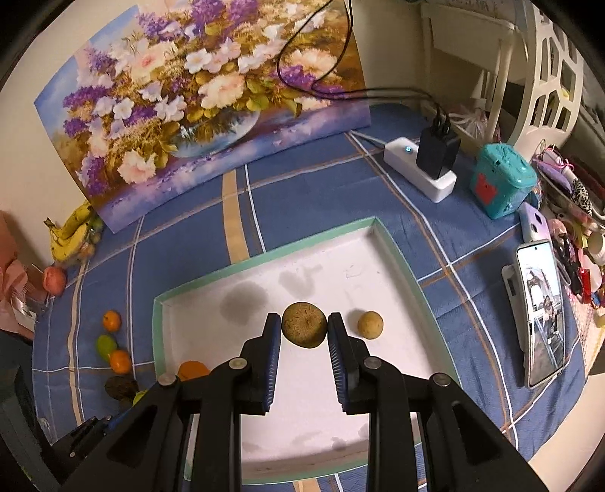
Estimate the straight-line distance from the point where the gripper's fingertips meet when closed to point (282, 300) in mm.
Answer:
123

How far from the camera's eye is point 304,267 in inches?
10.40

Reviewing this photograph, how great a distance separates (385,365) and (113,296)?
42.9 centimetres

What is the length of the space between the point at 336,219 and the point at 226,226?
0.498ft

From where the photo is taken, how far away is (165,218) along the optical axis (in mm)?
363

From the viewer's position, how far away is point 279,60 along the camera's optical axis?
263mm

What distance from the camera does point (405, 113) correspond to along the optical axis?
1.310 ft

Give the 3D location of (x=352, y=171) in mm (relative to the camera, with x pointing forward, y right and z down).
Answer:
(326, 78, -133)

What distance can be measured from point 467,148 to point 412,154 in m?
0.168

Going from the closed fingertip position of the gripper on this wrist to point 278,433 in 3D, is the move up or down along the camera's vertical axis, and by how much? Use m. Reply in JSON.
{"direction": "down", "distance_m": 0.135}

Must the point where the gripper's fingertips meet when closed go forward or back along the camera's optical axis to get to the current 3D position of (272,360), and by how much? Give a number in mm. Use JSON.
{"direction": "back", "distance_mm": 43}

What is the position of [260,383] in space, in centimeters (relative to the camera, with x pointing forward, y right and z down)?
(7.2, -1.4, 4.3)

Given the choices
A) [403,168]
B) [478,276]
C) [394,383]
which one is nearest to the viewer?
[394,383]

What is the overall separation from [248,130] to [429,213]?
31.1 centimetres

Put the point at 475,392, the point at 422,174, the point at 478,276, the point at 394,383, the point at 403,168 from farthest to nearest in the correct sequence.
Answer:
the point at 403,168 > the point at 422,174 > the point at 478,276 > the point at 475,392 > the point at 394,383

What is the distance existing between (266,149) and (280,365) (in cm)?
34.2

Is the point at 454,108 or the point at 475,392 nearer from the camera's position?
the point at 475,392

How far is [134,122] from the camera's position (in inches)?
10.32

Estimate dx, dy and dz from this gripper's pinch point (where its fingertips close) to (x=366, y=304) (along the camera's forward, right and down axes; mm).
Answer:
(100, 66, 9)

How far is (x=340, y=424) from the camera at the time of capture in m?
0.177

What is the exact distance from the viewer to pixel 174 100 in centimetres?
26.4

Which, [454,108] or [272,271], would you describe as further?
[454,108]

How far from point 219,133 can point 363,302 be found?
340 millimetres

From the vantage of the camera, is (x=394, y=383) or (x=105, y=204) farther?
(x=105, y=204)

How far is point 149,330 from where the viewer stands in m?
0.264

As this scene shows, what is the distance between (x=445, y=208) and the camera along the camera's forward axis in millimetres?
266

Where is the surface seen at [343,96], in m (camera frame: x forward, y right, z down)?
(0.328, 0.074, -0.285)
